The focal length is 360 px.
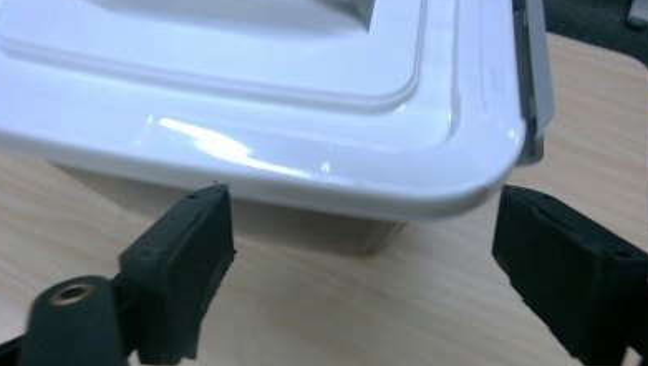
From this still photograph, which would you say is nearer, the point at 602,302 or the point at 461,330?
the point at 602,302

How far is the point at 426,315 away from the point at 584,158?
0.578 feet

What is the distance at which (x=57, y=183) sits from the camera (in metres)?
0.26

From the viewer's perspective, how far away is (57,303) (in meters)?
0.06

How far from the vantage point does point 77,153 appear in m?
0.13

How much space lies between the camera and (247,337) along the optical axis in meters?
0.21

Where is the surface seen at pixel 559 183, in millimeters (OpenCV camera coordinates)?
(172, 0, 258)

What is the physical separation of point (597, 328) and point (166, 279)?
7.9 centimetres

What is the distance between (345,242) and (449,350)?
8.7 cm

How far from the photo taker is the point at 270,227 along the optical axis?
0.22 m

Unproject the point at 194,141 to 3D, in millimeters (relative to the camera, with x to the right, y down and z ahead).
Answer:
(-46, -15, 129)

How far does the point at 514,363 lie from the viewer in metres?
0.20

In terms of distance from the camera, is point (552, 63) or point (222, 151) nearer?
point (222, 151)

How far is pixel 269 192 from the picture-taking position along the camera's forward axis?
12.6 cm

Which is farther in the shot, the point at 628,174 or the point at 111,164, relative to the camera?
the point at 628,174

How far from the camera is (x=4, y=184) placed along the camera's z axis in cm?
25.7
